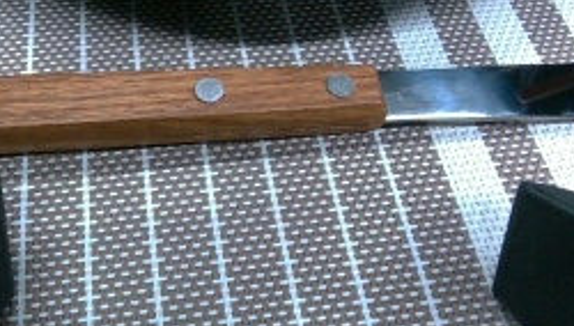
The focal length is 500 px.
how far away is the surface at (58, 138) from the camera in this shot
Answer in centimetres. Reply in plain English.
About 9.5 cm.
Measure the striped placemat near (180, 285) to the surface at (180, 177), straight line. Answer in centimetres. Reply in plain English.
About 2.3 cm apart.
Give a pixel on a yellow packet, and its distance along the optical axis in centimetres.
No yellow packet in view, so I can't say.
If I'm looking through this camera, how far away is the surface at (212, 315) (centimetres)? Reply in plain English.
Estimated at 9.1 cm.
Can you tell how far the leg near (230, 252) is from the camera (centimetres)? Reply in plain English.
I can't find the leg in this picture.
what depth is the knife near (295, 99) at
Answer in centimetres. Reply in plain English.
Somewhere near 10.4 cm.
